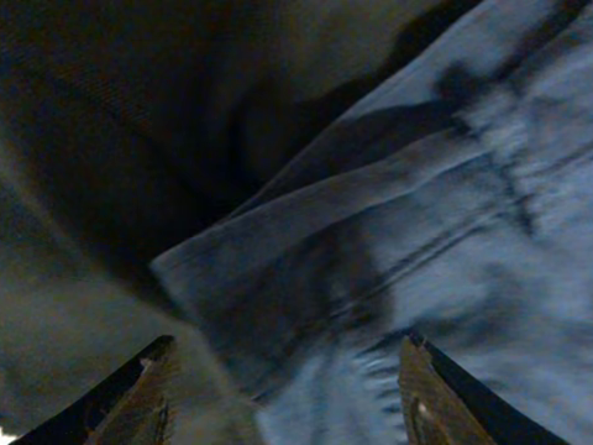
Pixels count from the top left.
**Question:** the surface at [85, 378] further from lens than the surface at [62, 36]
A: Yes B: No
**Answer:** A: Yes

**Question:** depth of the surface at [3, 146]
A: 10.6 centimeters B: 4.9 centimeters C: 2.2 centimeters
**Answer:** A: 10.6 centimeters

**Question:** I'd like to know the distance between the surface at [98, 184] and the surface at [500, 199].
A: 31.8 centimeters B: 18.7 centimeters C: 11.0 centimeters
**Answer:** C: 11.0 centimeters

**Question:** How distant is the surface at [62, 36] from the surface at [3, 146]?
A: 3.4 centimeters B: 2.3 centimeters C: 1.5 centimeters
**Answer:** A: 3.4 centimeters

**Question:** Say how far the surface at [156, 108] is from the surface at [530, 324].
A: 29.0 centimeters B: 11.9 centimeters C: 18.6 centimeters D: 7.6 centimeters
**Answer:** B: 11.9 centimeters

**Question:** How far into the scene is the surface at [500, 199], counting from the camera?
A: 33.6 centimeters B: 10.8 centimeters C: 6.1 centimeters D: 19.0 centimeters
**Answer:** B: 10.8 centimeters

